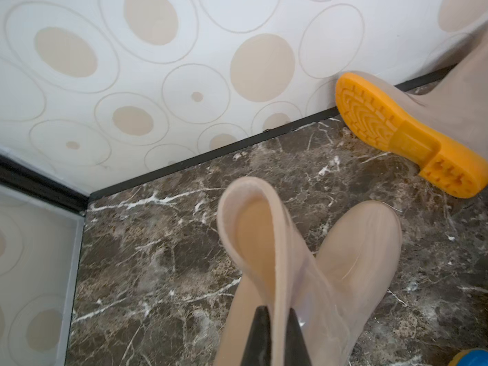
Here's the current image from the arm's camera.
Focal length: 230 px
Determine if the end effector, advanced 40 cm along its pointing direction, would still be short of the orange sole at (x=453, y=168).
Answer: no
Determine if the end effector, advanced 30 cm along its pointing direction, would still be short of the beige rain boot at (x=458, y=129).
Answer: no
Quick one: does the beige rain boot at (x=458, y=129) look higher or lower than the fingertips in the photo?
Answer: higher
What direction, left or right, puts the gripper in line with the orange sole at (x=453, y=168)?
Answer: right
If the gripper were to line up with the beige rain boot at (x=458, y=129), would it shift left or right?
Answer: right
